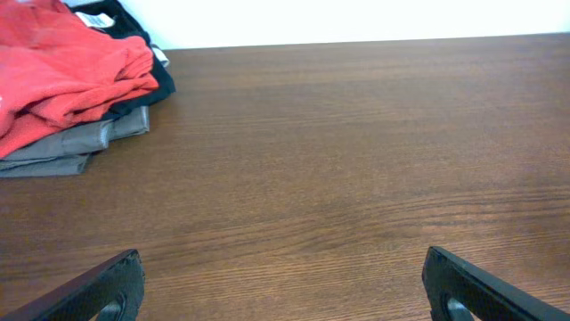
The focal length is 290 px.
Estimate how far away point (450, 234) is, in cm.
26.6
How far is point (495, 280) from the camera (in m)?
0.069
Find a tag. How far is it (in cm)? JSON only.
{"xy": [95, 21], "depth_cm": 39.5}
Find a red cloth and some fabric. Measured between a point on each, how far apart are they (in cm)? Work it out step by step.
Red cloth: pixel (74, 70), depth ≈ 31.8 cm
Fabric: pixel (85, 138), depth ≈ 29.2 cm
Offset in the image plane ≈ 8.3 cm
Depth offset = 31.8 - 29.2 = 2.6 cm
Distance = √(offset in the image plane² + depth offset²) = √(8.3² + 2.6²) = 8.7 cm
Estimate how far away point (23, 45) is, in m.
0.361
